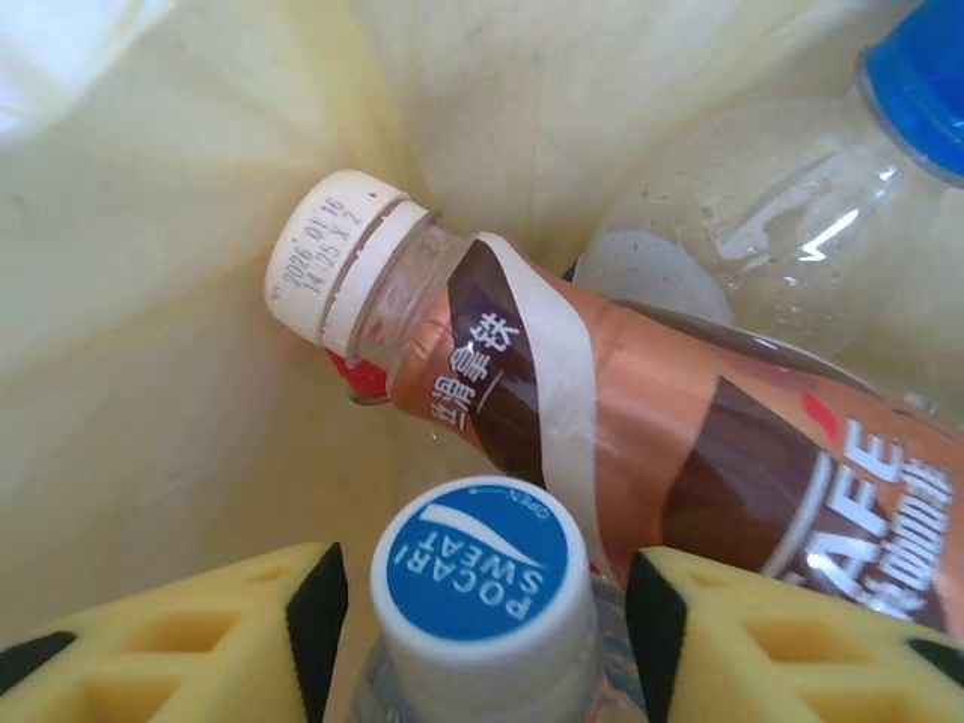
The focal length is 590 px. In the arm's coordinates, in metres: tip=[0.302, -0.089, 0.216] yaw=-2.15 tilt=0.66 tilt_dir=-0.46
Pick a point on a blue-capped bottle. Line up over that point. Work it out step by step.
Blue-capped bottle: at (479, 571)
Going straight down, the gripper lands at: (487, 573)
Offset right in the image ≈ 0.001 m
Offset up in the image ≈ 0.003 m
Image right, in the arm's axes = (cos(yaw), sin(yaw)) = (cos(-2.15), sin(-2.15)) = (-0.547, -0.837)
Image up, in the arm's axes = (-sin(yaw), cos(yaw)) = (0.837, -0.547)
Move = offset right × image right + offset up × image up = 0.001 × (-0.547, -0.837) + 0.003 × (0.837, -0.547) = (0.002, -0.002) m
New position = tip + move = (0.302, -0.089) + (0.002, -0.002) = (0.304, -0.091) m
Length of the move = √(0.002² + (-0.002)²) = 0.003 m
Lined up before moving (within 0.02 m)? 0.003 < 0.02, so yes
